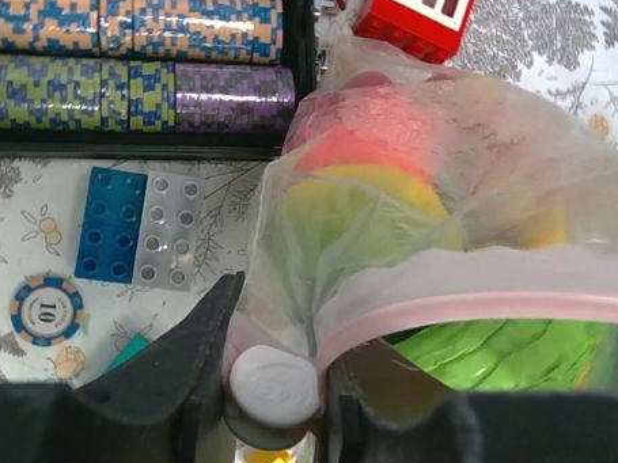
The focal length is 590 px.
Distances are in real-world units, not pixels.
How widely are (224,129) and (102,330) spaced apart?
0.138m

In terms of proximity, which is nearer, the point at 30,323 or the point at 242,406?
the point at 242,406

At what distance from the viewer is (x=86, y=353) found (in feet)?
1.103

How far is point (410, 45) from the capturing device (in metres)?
0.381

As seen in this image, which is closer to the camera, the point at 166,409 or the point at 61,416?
the point at 61,416

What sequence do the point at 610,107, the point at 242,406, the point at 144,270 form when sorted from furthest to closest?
1. the point at 610,107
2. the point at 144,270
3. the point at 242,406

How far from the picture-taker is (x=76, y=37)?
0.304 meters

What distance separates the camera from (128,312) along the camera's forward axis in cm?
34.4

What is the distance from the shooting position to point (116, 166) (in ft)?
1.131

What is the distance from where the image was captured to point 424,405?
0.074 metres

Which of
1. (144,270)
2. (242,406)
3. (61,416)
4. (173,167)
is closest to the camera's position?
(61,416)

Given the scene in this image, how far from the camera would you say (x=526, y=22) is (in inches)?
16.85

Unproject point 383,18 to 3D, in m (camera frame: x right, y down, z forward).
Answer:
(0.046, -0.133, 0.363)

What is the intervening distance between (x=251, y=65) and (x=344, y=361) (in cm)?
27.2

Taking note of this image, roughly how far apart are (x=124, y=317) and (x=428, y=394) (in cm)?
29.5

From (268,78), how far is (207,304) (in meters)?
0.230

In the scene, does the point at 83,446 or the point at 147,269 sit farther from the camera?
the point at 147,269

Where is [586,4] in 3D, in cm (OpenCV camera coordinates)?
(20.9, -17.2, 44.3)

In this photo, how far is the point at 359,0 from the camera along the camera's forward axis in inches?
15.50

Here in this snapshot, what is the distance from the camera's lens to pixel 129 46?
31.6 cm

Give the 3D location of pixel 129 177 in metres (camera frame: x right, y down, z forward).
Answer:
(-0.102, -0.031, 0.328)

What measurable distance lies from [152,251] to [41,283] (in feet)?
0.247

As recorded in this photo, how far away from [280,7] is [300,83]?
0.045 m
